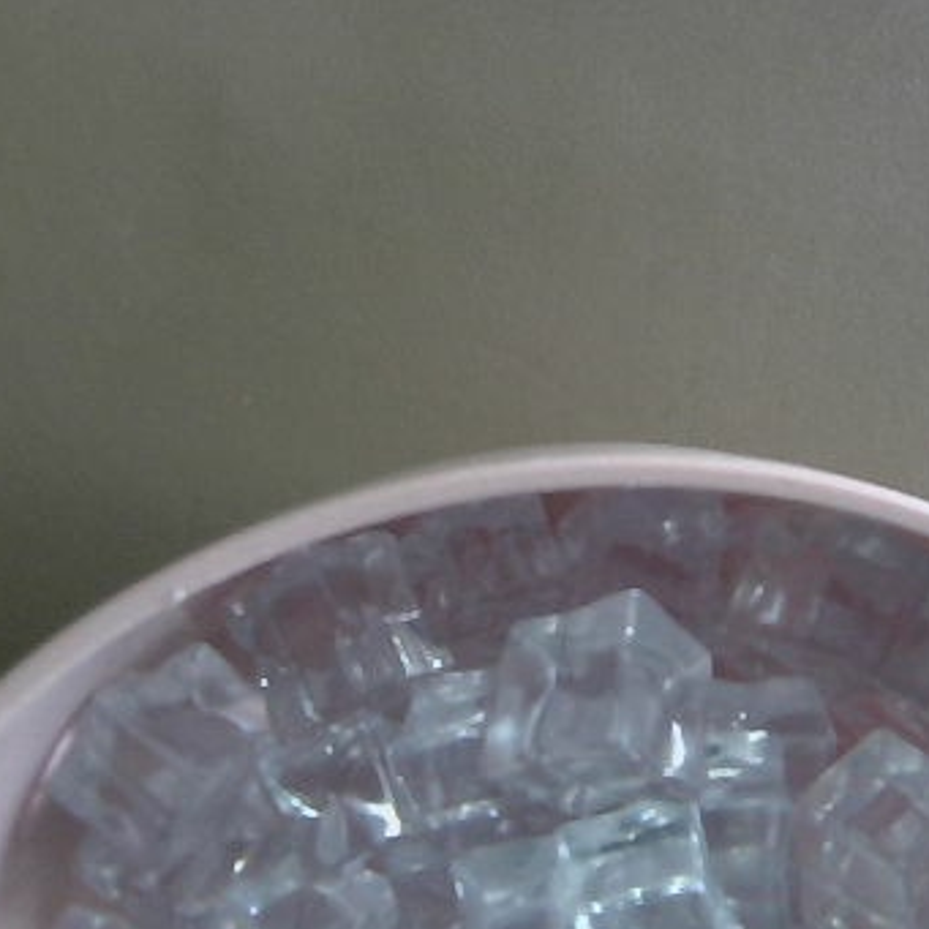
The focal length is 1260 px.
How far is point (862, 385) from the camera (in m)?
0.238
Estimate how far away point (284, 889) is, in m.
0.188
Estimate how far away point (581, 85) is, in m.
0.228
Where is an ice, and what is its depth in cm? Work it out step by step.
Position in the image: (595, 679)
Edge pixels: (500, 664), (673, 730)
Span in pixels = sqrt((673 - 500)**2 + (730 - 664)**2) = 185 px
Real span ~ 2.6 cm
Distance = focal length * real span / span in pixels = 1260 * 2.6 / 185 = 17.7 cm
